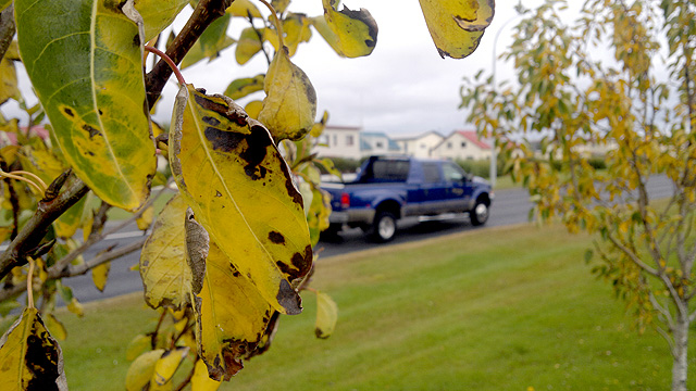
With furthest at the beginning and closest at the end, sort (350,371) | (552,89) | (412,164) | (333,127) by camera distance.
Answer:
(333,127)
(412,164)
(350,371)
(552,89)

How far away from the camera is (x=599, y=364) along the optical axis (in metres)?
3.28

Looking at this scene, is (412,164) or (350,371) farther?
(412,164)

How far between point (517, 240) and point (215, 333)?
918 centimetres

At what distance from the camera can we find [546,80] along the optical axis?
2.79 metres

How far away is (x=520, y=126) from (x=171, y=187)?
2.60 metres

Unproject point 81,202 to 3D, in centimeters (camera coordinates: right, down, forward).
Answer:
(-53, 1, 96)

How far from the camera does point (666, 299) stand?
13.7ft

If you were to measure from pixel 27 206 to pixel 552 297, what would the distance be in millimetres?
4784

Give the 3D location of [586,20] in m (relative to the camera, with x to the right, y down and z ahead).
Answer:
(1.64, -1.21, 3.31)

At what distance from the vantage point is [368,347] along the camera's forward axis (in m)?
3.96

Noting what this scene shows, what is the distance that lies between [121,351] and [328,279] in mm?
3031

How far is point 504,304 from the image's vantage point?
4.88 meters

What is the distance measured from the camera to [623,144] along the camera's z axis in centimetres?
274

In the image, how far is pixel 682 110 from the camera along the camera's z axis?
317 centimetres

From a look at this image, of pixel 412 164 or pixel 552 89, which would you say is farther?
pixel 412 164

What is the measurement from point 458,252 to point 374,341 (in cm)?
425

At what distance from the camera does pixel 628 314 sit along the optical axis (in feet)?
13.7

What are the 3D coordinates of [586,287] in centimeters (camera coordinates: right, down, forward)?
(255, 98, 515)

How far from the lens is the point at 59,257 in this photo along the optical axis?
1.54 meters

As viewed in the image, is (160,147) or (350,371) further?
(350,371)

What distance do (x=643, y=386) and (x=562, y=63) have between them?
2.04m

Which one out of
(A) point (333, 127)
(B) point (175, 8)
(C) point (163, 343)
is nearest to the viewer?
(B) point (175, 8)
